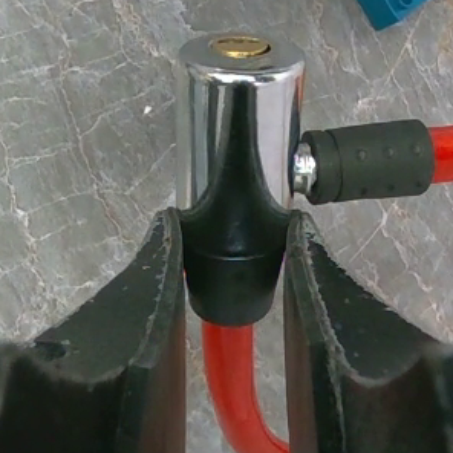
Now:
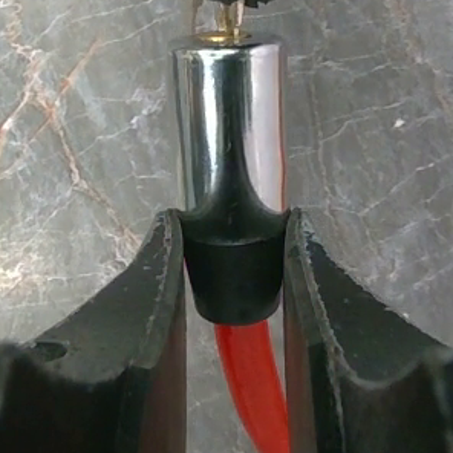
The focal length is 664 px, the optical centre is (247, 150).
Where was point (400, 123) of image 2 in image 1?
[148, 109]
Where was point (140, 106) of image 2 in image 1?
out of view
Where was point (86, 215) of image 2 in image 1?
out of view
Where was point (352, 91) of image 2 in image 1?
[101, 88]
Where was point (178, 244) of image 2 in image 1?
on the gripper
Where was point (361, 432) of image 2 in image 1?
on the gripper
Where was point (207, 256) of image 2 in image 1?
on the gripper
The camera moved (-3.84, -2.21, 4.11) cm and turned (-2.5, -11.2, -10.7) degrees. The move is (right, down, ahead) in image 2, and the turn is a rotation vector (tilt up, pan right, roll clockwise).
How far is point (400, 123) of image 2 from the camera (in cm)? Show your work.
In image 1: (148, 109)
Lens distortion: small
With the camera's turn undone = (148, 109) rotated by (2.5, 11.2, 10.7) degrees = (290, 75)
Shift in x = 290 - 400 = -110 px
Pixels from centre = 290 - 247 = 43 px
Depth = (focal length × move right - pixels from centre × move ahead) / shift = (664 × (-3.84) - 43 × 4.11) / (-110) = (-2549.76 - 176.73) / (-110) = -2726.49 / (-110) = 24.8 cm
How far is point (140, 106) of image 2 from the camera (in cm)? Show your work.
In image 1: out of view, so can't triangulate
Estimated depth ≈ 22.4 cm
